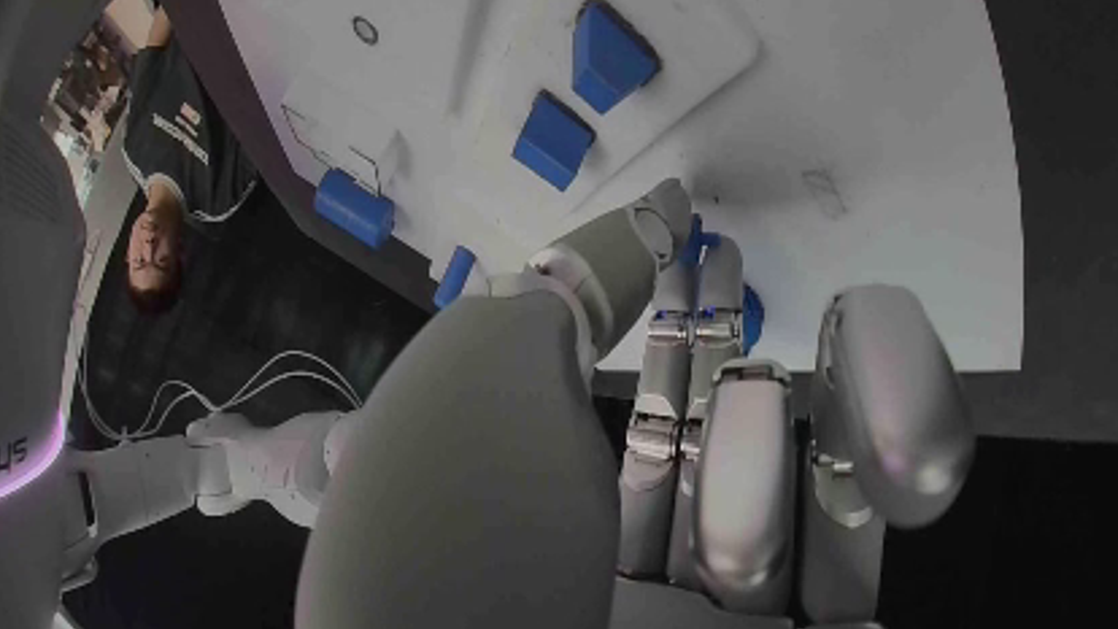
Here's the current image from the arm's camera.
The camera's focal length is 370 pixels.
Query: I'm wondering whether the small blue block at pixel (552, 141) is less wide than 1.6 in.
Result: yep
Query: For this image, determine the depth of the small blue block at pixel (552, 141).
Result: 4.2 in
